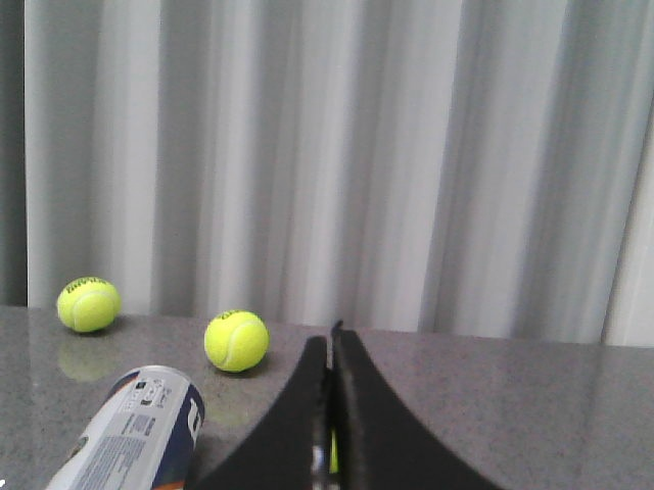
**Question:** Is the can at pixel (137,444) at a distance of less than 0.41m from the tips of the gripper fingers? Write 1 for yes and 0 for no.
**Answer:** 1

**Question:** By how much, and which way, is the tennis ball at pixel (237,339) off to the side of the gripper?
**Answer:** 0.096m left

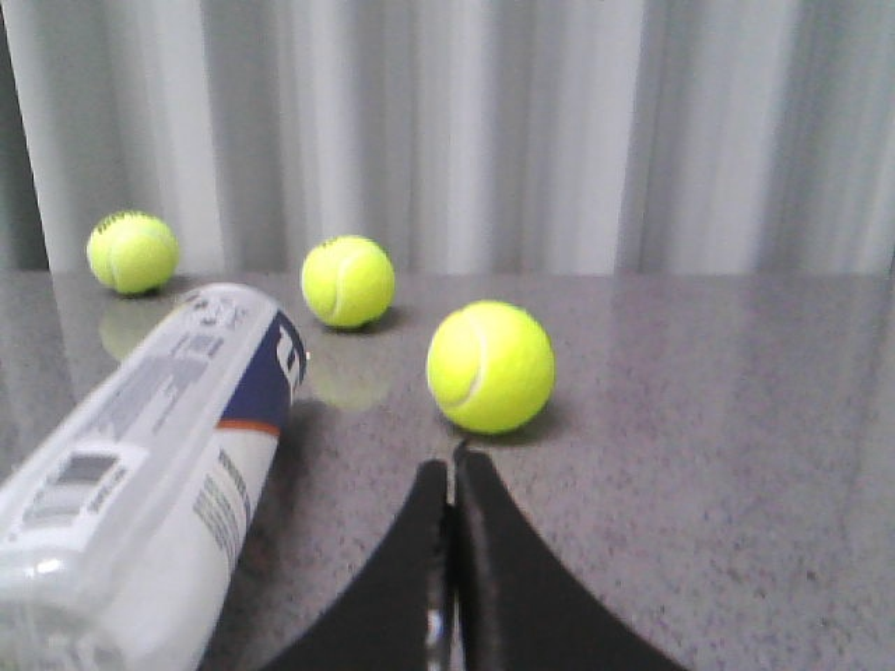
**Question:** Is the tennis ball at pixel (490,362) at a distance of less than 0.32m from the tips of the gripper fingers? Write 1 for yes and 0 for no.
**Answer:** 1

